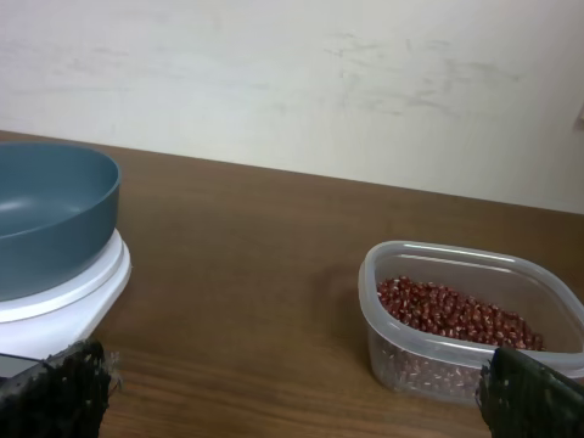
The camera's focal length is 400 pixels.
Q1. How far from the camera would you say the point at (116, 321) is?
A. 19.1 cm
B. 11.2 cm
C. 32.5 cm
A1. C

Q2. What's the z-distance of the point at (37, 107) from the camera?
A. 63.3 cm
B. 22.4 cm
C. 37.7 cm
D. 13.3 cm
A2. A

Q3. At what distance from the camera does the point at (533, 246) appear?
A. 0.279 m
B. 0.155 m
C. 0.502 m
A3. C

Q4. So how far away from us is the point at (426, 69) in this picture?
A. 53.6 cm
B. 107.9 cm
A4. A

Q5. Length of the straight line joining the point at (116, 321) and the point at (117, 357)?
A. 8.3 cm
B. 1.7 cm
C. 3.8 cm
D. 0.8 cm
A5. C

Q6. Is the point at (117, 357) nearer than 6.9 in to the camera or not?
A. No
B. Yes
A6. A

